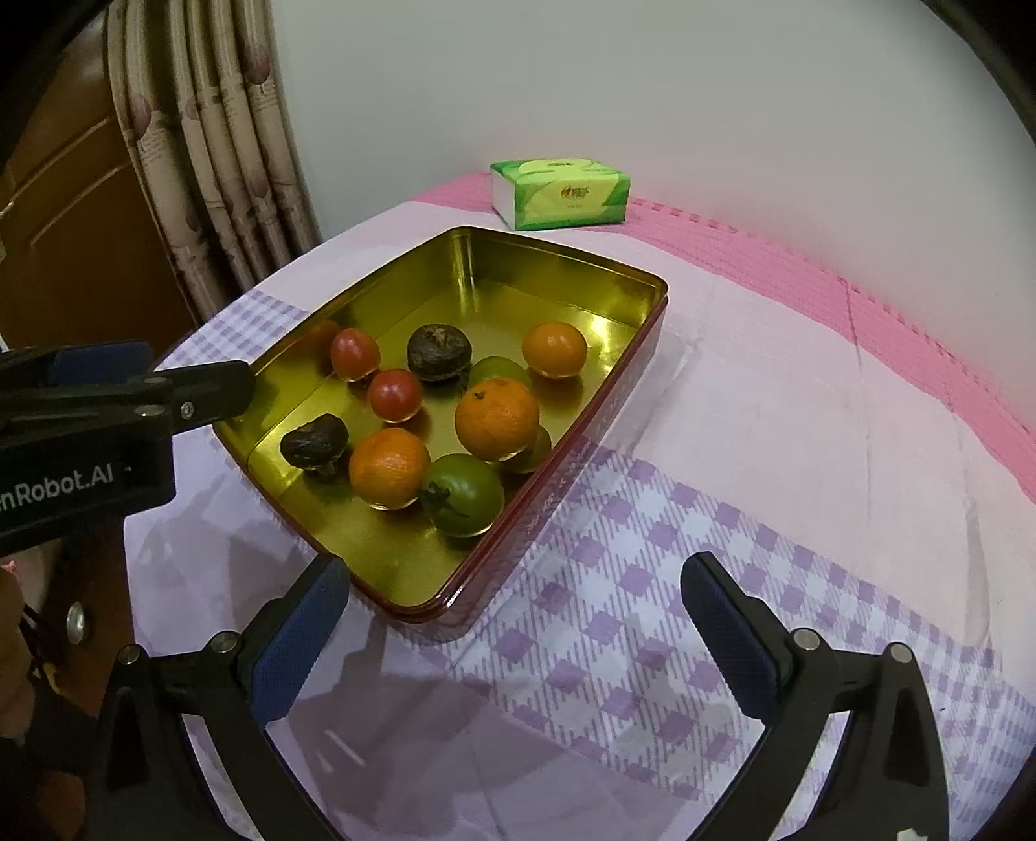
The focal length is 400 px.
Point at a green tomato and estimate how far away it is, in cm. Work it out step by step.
Position in the image: (461, 491)
Opposite edges: (437, 527), (484, 463)
Apparent size = sqrt((484 - 437)**2 + (527 - 463)**2) = 79 px
Actual size ~ 3.4 cm
Depth = focal length * actual size / apparent size = 400 * 3.4 / 79 = 17.2 cm
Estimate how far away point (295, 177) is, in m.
0.814
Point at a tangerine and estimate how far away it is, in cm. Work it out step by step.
Position in the image: (498, 413)
Opposite edges: (459, 440), (534, 397)
Apparent size = sqrt((534 - 459)**2 + (440 - 397)**2) = 86 px
Actual size ~ 3.7 cm
Depth = focal length * actual size / apparent size = 400 * 3.7 / 86 = 17.2 cm
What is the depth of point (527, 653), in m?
0.148
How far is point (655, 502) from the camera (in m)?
0.188
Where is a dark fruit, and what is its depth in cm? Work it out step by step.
Position in the image: (437, 349)
Opposite edges: (407, 353), (471, 353)
Apparent size = 471 - 407 = 64 px
Actual size ~ 3.9 cm
Depth = focal length * actual size / apparent size = 400 * 3.9 / 64 = 24.4 cm
